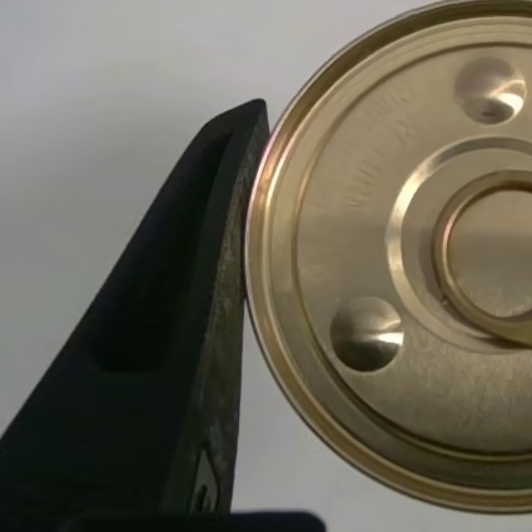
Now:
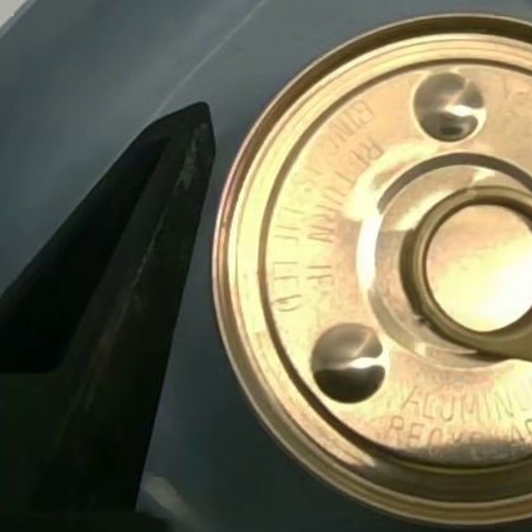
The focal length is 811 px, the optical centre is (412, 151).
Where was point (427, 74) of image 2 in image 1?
moved
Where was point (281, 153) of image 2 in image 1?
moved
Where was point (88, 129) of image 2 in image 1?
out of view
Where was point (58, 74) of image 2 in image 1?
out of view
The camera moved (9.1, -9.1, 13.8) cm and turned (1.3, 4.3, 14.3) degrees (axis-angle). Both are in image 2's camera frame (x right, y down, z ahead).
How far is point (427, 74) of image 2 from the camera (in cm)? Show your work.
Match in image 1: it moved, so can't triangulate
Depth by eye: about 11.6 cm
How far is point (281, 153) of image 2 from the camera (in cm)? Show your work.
Match in image 1: it moved, so can't triangulate
Depth by eye: about 11.2 cm
